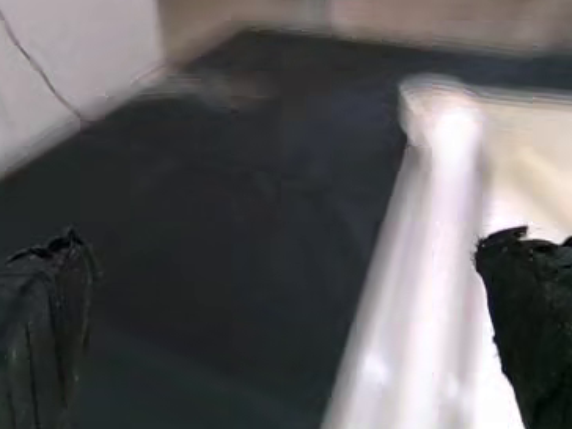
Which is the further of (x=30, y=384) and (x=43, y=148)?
(x=43, y=148)

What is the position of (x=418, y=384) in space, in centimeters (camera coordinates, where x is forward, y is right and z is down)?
(30.0, 6.0, 7.7)

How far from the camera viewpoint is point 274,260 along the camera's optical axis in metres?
0.433

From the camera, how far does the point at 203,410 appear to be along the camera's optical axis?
12.95 inches

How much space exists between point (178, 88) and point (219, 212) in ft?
0.826

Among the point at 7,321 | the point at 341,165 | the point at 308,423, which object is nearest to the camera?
the point at 7,321

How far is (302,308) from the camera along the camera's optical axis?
1.289 feet

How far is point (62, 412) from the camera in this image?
8.4 cm

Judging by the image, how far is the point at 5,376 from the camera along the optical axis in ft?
0.223

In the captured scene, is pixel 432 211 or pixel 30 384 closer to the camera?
pixel 30 384

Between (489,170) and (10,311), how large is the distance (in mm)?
424

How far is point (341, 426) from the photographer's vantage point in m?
0.291

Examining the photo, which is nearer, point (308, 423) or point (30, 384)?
point (30, 384)

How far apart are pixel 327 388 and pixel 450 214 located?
14.3 cm

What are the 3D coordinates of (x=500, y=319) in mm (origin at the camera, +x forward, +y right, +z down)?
(101, 33, 16)

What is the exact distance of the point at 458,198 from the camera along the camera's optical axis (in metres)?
0.428

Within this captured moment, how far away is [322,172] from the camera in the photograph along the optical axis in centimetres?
52.7

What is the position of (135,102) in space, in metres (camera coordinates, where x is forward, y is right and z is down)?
(0.657, -0.157, -0.117)

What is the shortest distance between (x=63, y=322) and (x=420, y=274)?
29.9 centimetres

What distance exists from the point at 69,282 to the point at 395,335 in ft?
0.839

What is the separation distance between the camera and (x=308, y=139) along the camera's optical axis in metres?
0.576

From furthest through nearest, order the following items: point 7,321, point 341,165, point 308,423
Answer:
point 341,165, point 308,423, point 7,321

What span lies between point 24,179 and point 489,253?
1.640ft
